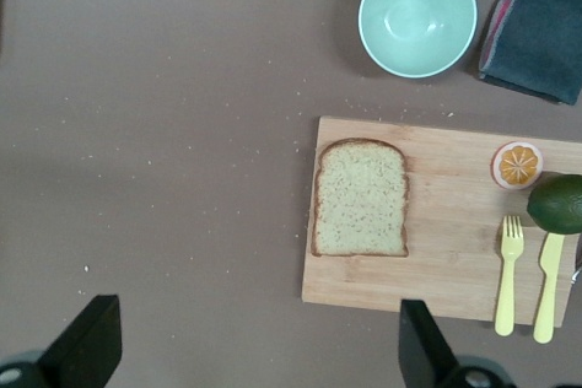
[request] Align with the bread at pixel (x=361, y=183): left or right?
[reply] Should be right.
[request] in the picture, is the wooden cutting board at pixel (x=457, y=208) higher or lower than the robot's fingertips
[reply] In the picture, the wooden cutting board at pixel (x=457, y=208) appears higher than the robot's fingertips.
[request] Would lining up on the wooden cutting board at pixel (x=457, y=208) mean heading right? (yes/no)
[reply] Yes.
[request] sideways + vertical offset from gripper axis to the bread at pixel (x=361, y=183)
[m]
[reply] It's 0.090 m right and 0.038 m down.
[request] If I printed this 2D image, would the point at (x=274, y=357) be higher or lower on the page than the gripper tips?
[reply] In the 2D image, the point at (x=274, y=357) appears lower than the gripper tips.
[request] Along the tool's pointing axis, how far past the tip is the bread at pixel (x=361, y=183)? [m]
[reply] Approx. 0.380 m.
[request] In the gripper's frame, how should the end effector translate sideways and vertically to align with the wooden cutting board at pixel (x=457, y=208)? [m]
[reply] Go 0.206 m right and 0.070 m down.
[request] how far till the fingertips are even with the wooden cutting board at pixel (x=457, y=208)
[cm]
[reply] The wooden cutting board at pixel (x=457, y=208): 39.0 cm.
